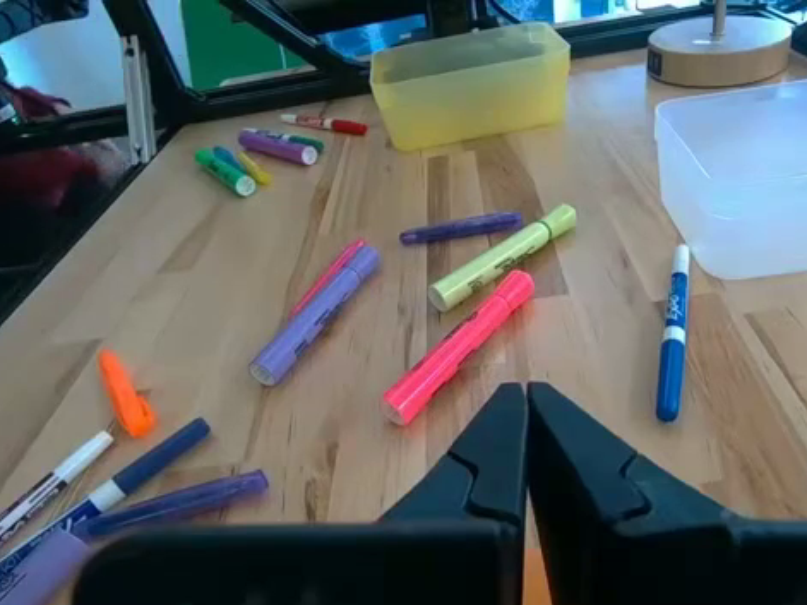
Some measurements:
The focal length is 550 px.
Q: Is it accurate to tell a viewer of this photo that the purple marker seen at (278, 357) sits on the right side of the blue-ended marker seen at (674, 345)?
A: No
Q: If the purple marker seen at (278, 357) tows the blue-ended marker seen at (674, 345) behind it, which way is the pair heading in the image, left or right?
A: Left
